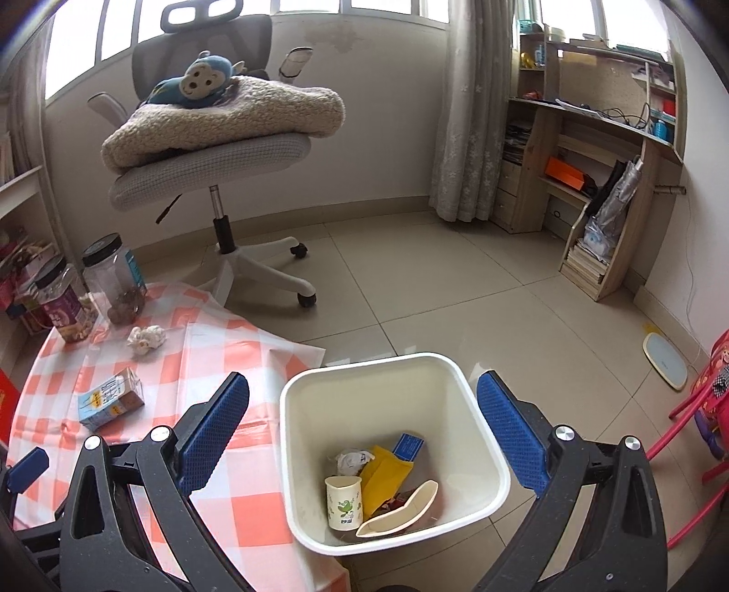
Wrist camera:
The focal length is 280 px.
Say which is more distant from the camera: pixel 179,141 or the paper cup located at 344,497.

pixel 179,141

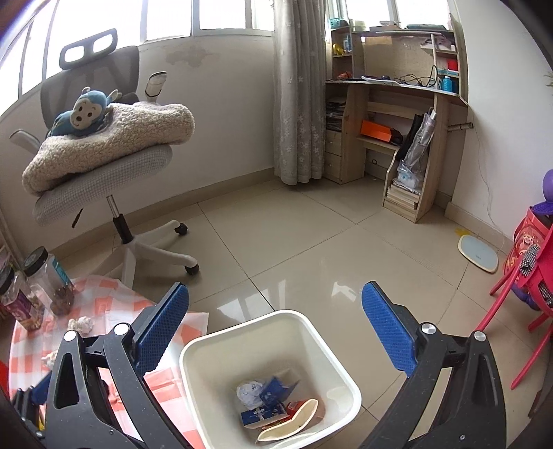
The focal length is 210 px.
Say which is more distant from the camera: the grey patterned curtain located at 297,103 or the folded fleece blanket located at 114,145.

grey patterned curtain

